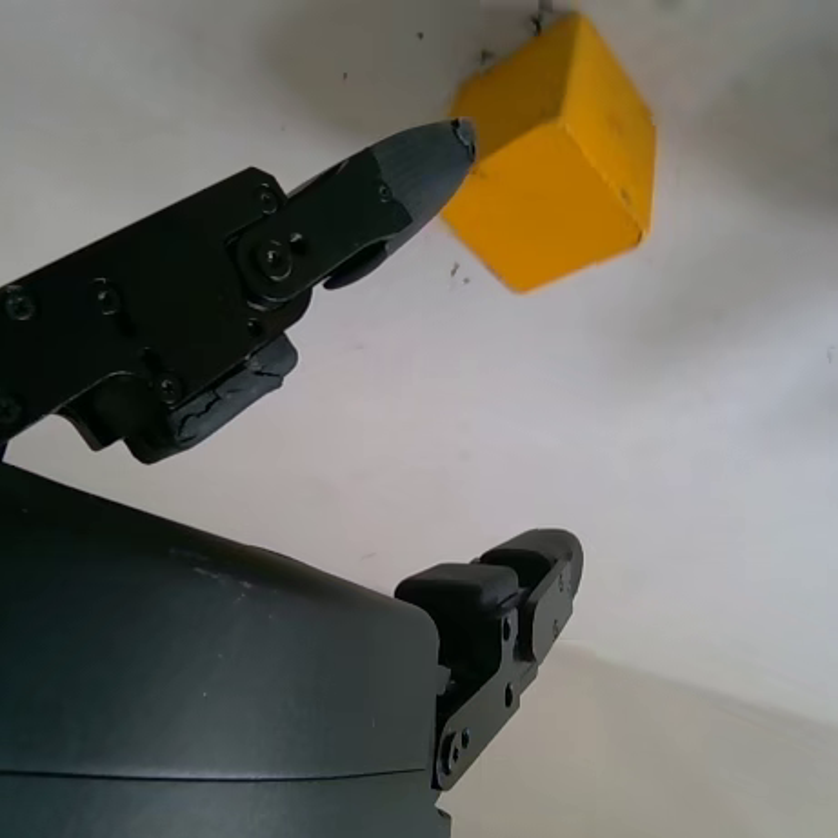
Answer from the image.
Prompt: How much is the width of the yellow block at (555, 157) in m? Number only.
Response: 0.07

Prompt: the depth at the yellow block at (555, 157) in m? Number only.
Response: 0.18

